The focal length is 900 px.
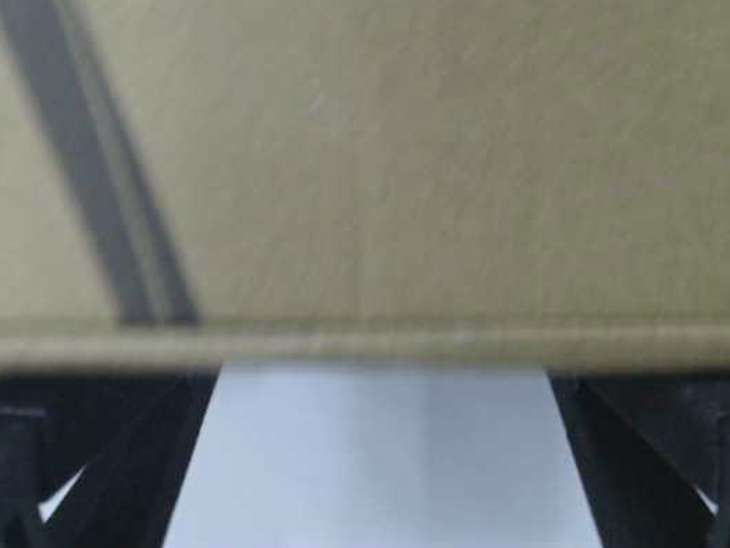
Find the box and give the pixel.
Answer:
(428,128)

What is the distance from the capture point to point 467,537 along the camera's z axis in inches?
7.40

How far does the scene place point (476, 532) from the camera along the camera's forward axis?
18.8 cm

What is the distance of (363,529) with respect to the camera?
0.616 ft

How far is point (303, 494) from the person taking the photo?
0.616ft

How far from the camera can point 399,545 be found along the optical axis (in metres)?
0.189

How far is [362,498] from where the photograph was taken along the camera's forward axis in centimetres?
18.8

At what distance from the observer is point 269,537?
18.8 cm
